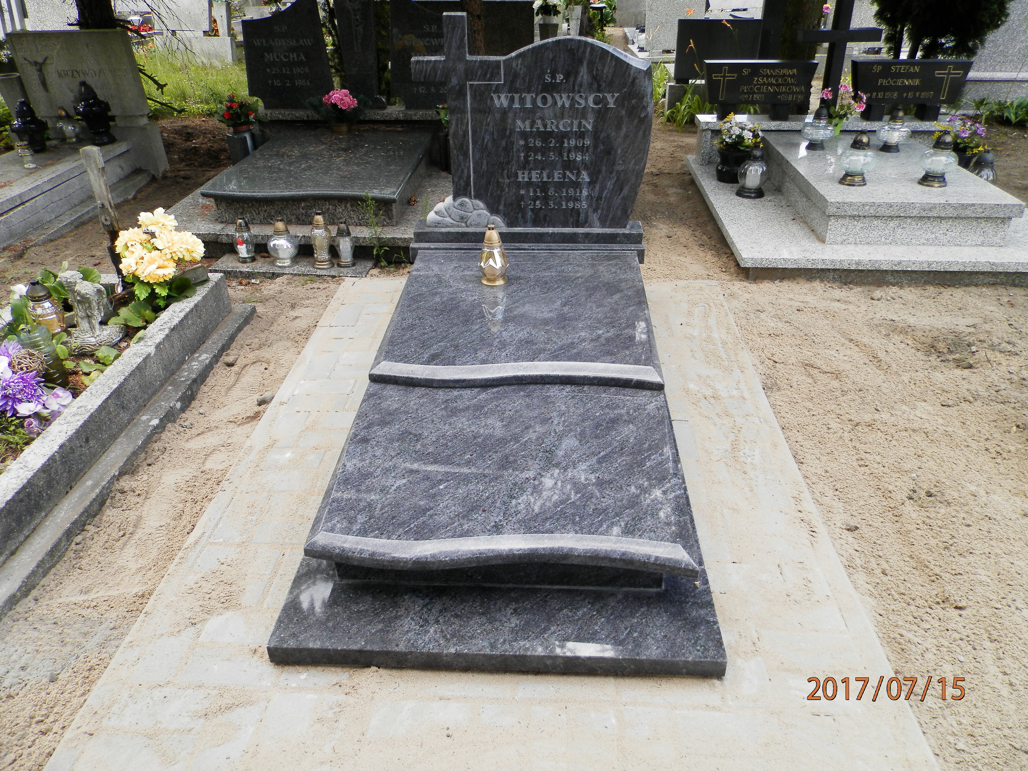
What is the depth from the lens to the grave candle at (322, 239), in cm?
332.9
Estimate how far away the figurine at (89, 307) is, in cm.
256.3
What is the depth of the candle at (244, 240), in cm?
341.5
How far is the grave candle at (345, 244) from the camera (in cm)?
334.9
